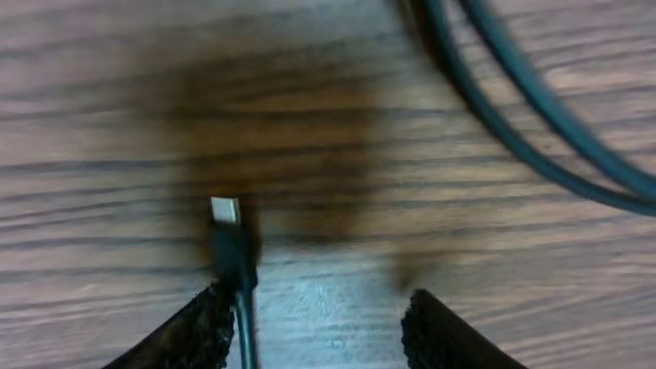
- Work out how far the point at 346,83 is from the camera's viewpoint.
A: 4.0 cm
B: 8.4 cm
- B
- Quick check: how far is the point at 473,198 from the point at 346,83?
A: 4.9 cm
B: 9.0 cm
C: 1.5 cm
D: 2.7 cm
- A
- What distance separates the point at 542,35 from the camera?
A: 8.4 cm
B: 12.2 cm
- A
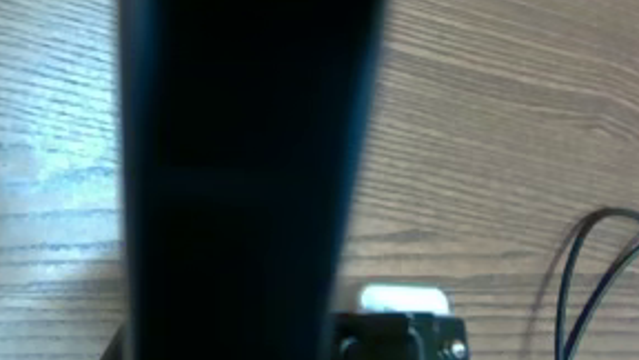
- Work out how far the point at 427,90 is from the camera's viewpoint.
A: 41.8 cm
B: 75.9 cm
- A
- Quick check: how far is the point at 371,207 from the point at 595,127?
A: 16.6 cm
B: 10.1 cm
- A
- What distance separates the point at 356,287 from the camera?
A: 40.1 cm
B: 4.4 cm
C: 19.2 cm
D: 9.2 cm
- A
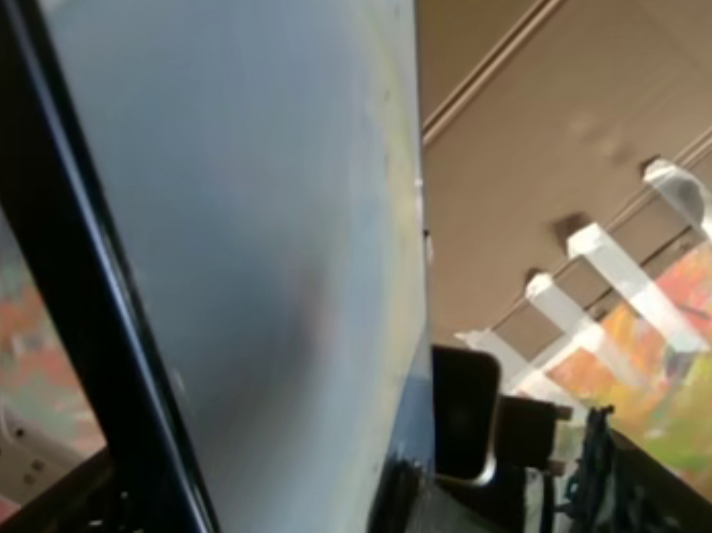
- Work out how far the point at 464,474 is from the camera's viewpoint.
A: 10.0 cm
B: 31.0 cm
C: 14.6 cm
D: 21.2 cm
- D
- Quick check: how far is the point at 464,474 from the point at 163,511?
A: 25.8 cm
B: 15.9 cm
- B
- What distance separates the point at 663,333 from the camera?
A: 220.4 cm
B: 111.7 cm
- B
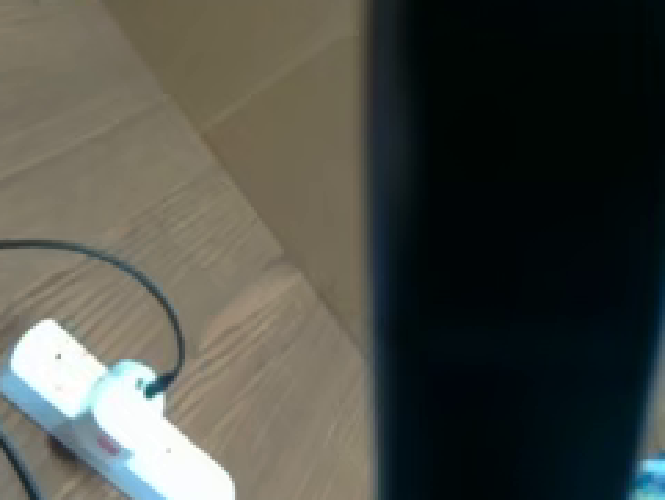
- Work out how far the point at 108,42 is from the camera's viewpoint.
A: 33.6 cm
B: 19.8 cm
C: 57.0 cm
D: 96.7 cm
- D
- Quick check: how far is the point at 15,252 from the point at 108,42?
A: 24.4 cm
B: 49.4 cm
C: 34.7 cm
D: 17.1 cm
- C
- What distance separates the point at 285,197 from the camera?
A: 61.1 cm
B: 36.8 cm
C: 101.5 cm
D: 168.6 cm
- C
